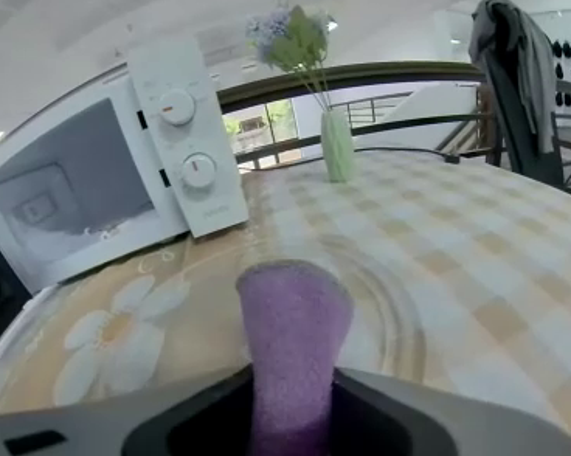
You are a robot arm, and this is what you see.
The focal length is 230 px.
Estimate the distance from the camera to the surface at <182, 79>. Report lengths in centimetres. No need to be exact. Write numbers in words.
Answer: twenty-three centimetres
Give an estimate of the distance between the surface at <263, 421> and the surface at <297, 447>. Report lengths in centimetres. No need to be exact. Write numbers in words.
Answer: two centimetres
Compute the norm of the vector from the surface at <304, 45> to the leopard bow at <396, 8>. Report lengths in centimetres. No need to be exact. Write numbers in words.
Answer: leopard bow not visible
